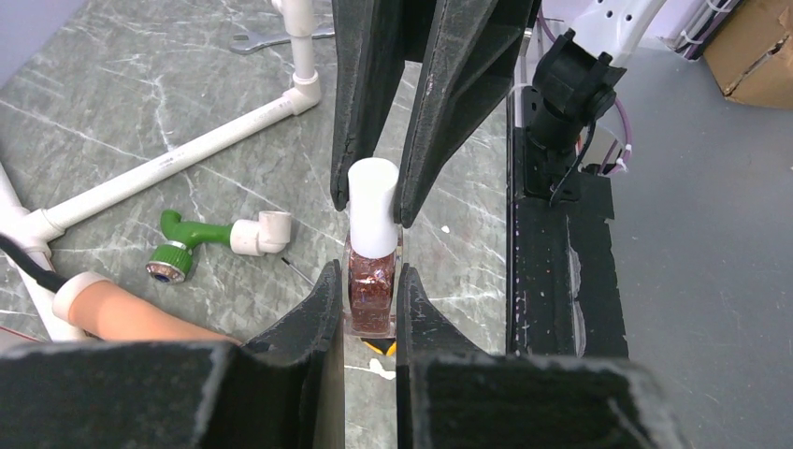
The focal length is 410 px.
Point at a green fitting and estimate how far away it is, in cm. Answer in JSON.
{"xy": [169, 266], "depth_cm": 40.1}
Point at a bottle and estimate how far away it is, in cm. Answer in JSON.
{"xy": [372, 254], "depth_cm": 13.0}
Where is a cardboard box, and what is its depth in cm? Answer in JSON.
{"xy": [750, 50], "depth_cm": 58.6}
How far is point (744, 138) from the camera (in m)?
0.582
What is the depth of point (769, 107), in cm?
61.7
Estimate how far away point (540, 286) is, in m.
0.447
